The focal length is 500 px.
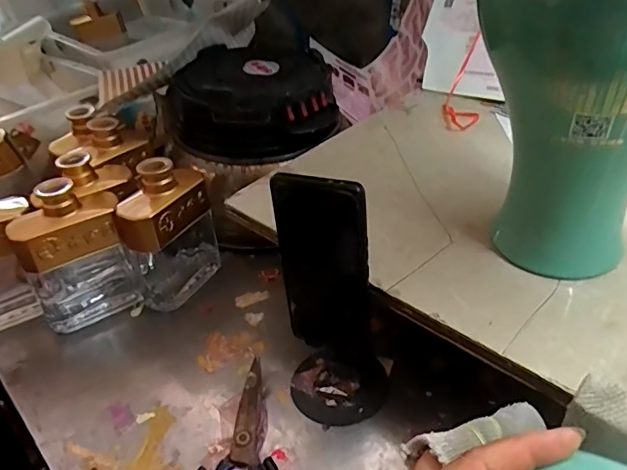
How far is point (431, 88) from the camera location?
0.704 m

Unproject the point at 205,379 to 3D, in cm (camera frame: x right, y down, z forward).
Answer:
(-11.0, 14.6, 50.4)

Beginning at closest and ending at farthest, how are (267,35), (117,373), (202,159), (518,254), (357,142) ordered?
(518,254), (117,373), (357,142), (202,159), (267,35)

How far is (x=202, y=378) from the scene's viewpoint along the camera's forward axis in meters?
0.506

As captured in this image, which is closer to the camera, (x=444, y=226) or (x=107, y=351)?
(x=444, y=226)

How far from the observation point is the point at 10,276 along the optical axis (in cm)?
63.2

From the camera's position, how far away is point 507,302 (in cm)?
37.7

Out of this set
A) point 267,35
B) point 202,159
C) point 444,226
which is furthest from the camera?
point 267,35

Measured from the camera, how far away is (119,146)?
2.051ft

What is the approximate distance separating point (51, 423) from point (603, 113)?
519mm

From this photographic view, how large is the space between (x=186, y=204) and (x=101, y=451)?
0.260 meters

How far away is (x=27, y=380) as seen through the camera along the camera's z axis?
0.517 meters

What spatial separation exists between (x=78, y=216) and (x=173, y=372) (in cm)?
19.0

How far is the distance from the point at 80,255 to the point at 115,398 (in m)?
0.154

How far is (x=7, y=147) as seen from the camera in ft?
2.076

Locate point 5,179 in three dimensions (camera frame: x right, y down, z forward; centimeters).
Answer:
(-40.3, -7.2, 65.3)

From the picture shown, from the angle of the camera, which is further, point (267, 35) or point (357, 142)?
point (267, 35)

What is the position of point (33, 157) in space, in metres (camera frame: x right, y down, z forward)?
(-0.432, -0.119, 0.768)

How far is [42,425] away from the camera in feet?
1.548

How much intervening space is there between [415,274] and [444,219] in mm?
82

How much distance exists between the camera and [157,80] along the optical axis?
0.657 meters

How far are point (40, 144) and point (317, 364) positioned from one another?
57.6 cm
